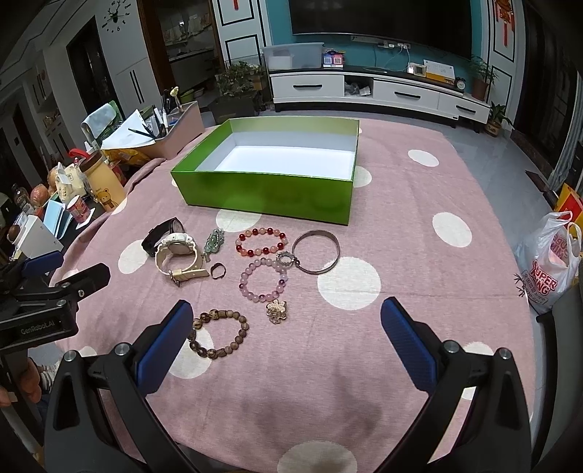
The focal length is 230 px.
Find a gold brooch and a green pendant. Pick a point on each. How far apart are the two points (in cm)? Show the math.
Gold brooch: pixel (277, 311), depth ≈ 22.0 cm
Green pendant: pixel (215, 242), depth ≈ 29.2 cm
Difference in the image plane ≈ 11.1 cm
Depth difference = 29.2 - 22.0 = 7.2 cm
Straight-line distance = √(difference in the image plane² + depth difference²) = √(11.1² + 7.2²) = 13.2 cm
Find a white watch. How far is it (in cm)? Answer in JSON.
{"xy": [179, 257], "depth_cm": 29.5}
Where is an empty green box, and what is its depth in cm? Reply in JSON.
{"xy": [270, 198], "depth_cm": 29.9}
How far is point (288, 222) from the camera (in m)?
0.31
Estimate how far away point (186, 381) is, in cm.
18.4
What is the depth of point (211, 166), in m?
0.41
